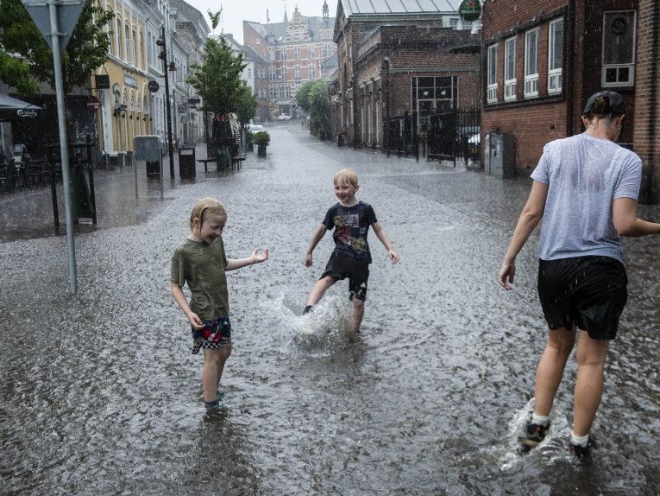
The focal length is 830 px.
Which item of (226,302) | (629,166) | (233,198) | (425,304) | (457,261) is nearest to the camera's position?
(629,166)

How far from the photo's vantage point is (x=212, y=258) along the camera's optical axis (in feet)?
14.4

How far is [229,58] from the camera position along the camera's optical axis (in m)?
43.3

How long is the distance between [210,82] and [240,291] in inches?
1425

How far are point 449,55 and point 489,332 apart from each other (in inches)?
1751

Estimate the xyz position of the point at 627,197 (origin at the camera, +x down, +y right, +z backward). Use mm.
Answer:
(-212, 1252, -3523)

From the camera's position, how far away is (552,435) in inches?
156

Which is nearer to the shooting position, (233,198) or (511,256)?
(511,256)

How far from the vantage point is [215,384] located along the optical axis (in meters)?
4.43

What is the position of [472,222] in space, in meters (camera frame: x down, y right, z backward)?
(-0.39, 2.16, -12.66)

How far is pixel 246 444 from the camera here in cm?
395

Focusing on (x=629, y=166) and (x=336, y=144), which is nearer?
(x=629, y=166)

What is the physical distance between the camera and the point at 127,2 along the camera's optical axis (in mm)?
45967

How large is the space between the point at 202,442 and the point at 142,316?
2929mm

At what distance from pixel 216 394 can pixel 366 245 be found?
1.92 meters

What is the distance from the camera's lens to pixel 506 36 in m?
24.5

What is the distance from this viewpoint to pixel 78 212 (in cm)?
1324

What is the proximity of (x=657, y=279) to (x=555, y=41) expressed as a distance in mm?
14596

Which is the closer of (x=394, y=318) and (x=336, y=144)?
(x=394, y=318)

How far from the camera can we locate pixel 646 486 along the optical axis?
344 cm

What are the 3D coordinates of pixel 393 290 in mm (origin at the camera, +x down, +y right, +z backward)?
(390, 582, -7595)

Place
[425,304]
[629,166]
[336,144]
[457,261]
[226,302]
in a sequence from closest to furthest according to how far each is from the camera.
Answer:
[629,166] < [226,302] < [425,304] < [457,261] < [336,144]

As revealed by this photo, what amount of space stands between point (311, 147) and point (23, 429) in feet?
193
